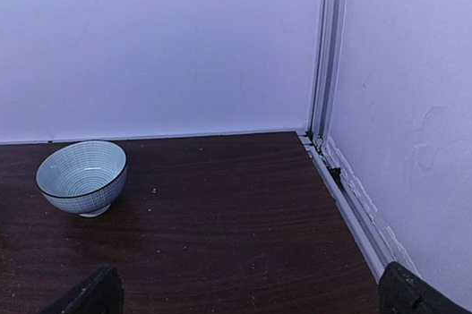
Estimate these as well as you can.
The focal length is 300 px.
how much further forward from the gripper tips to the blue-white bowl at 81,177 about 21.9 centimetres
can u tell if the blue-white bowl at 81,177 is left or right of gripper left
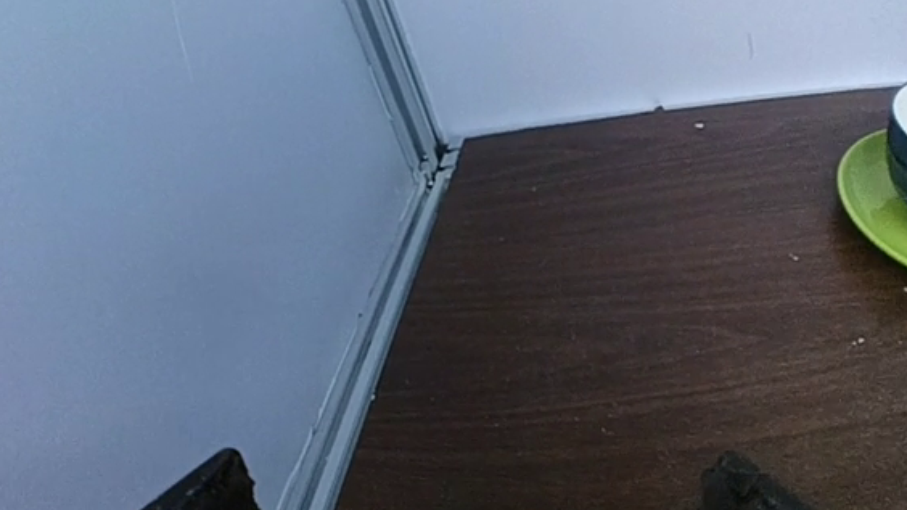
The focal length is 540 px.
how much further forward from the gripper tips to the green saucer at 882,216 about 16.5 centimetres
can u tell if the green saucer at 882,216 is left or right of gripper right
